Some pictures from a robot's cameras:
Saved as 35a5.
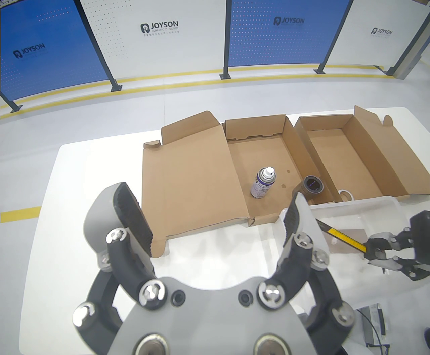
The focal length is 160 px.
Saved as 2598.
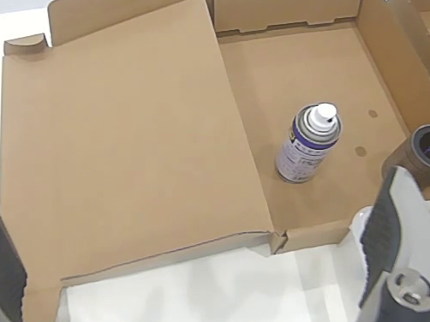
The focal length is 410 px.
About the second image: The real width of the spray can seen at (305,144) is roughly 4.2 centimetres.
